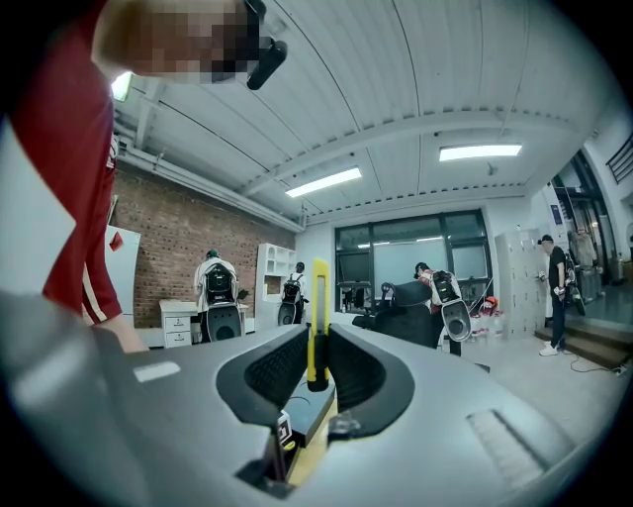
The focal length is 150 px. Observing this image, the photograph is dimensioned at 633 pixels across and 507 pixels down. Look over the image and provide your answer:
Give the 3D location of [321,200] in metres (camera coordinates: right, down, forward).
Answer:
(0.060, -1.105, 3.161)

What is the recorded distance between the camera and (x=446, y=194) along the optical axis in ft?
7.759

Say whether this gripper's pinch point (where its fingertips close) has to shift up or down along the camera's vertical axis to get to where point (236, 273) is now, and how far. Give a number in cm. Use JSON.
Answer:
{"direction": "down", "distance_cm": 38.2}

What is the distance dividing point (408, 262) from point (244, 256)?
3.466m

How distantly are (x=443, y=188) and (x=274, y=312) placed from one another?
4.077m

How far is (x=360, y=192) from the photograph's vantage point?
2810 millimetres

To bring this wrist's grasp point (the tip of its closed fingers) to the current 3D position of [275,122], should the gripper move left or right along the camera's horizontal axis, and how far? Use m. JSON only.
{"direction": "left", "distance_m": 0.495}

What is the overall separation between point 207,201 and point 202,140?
1040 mm

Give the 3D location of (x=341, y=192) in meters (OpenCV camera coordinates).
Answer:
(0.449, -1.165, 2.840)

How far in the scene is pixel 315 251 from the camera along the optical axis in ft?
12.733

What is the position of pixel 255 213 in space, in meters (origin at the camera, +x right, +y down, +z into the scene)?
(-1.293, -0.766, 2.850)

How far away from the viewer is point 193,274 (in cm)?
191.9

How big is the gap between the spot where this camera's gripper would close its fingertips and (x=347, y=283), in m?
3.606

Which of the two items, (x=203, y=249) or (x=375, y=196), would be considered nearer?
(x=203, y=249)

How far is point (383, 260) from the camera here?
3259 millimetres

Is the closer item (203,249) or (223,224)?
(203,249)

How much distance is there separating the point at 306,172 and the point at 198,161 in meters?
1.802

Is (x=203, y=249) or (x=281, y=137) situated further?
(x=203, y=249)

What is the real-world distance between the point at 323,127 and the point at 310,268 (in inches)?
122.06

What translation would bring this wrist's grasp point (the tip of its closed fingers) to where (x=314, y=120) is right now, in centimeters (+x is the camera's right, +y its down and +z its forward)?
(-5.1, -151.9, 124.9)

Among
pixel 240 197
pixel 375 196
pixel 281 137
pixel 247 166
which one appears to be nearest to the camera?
pixel 281 137

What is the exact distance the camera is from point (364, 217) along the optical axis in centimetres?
331.4

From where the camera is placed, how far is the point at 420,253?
2.887 metres

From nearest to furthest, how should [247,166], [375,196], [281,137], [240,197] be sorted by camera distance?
[281,137]
[247,166]
[240,197]
[375,196]

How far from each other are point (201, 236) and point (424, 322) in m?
2.999

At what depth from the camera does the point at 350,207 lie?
3.412m

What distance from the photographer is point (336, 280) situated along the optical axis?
365.0 cm
